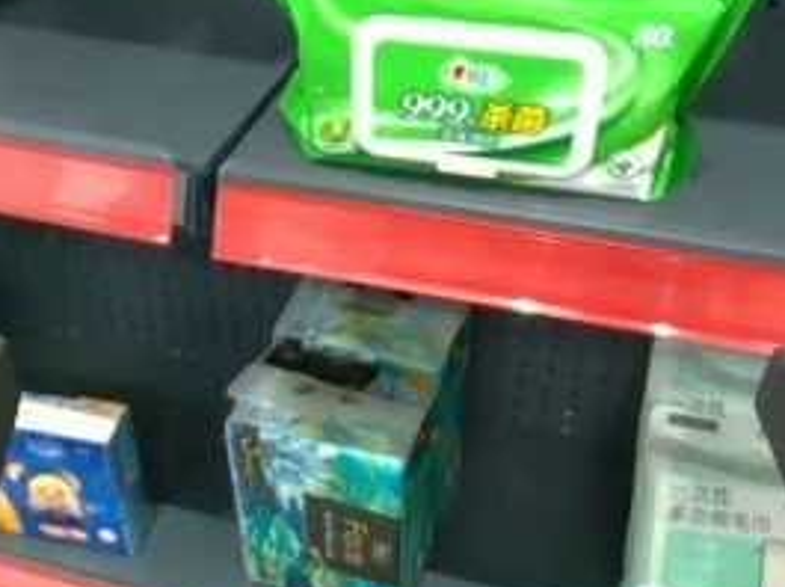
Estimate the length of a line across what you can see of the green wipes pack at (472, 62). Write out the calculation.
Physical size ≈ 18.4 cm
Opposite edges: (298, 54), (710, 75)
Size in the image = √((710 − 298)² + (75 − 54)²) = 413 px
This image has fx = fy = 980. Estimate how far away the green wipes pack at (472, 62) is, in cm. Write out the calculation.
Depth = focal length × physical size ÷ size in the image = 980 × 18.4 ÷ 413 = 43.7 cm
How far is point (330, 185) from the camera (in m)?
0.48
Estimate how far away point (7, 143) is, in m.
0.52
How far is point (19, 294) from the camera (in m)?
0.96
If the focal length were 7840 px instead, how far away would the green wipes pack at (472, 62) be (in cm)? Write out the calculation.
Depth = focal length × physical size ÷ size in the image = 7840 × 18.4 ÷ 413 = 349.3 cm
